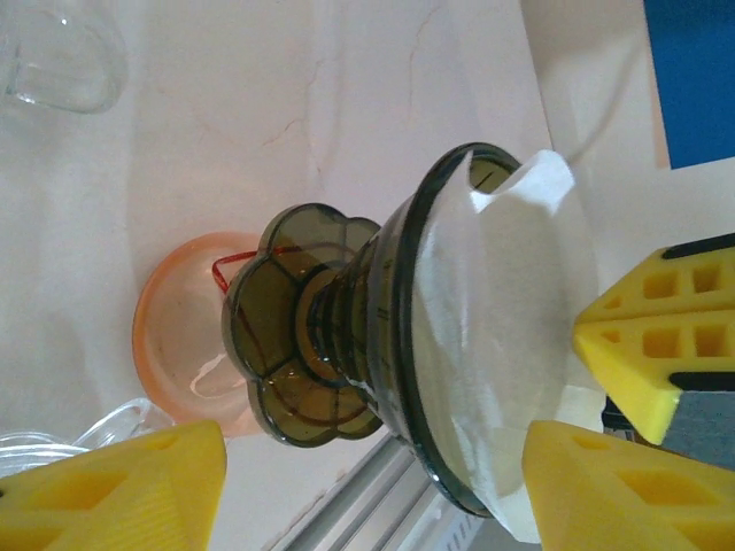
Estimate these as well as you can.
Would the orange cup @ 184,344 need a longer hook than the dark smoked dripper @ 345,333 to pull it in to the camera? Answer: yes
Which side edge of the image, left or right, would the orange cup @ 184,344 reach if pushed sideways along the longest route out? Answer: right
Shove the orange cup @ 184,344 toward the dark smoked dripper @ 345,333: does it go left or right in this picture? Answer: right
Would the camera flash's light be stronger by the time it reached the dark smoked dripper @ 345,333 than at the orange cup @ 184,344? Answer: yes
